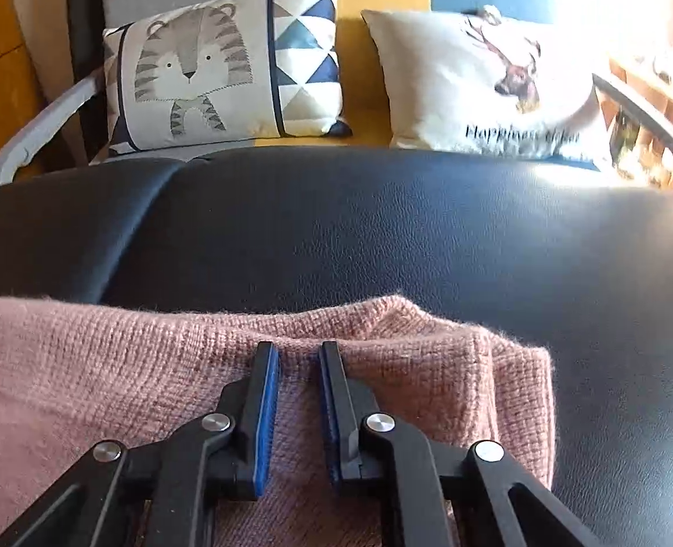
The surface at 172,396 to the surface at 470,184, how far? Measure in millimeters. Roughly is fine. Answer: 212
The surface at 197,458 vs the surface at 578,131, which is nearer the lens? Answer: surface at 197,458
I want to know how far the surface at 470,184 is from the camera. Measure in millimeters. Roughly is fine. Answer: 225
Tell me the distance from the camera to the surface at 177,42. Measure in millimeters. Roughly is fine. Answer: 520
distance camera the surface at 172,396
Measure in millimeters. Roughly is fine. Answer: 99
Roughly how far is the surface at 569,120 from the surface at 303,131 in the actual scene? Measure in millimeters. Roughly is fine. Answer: 523
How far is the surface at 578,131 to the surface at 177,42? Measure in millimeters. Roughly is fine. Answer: 787
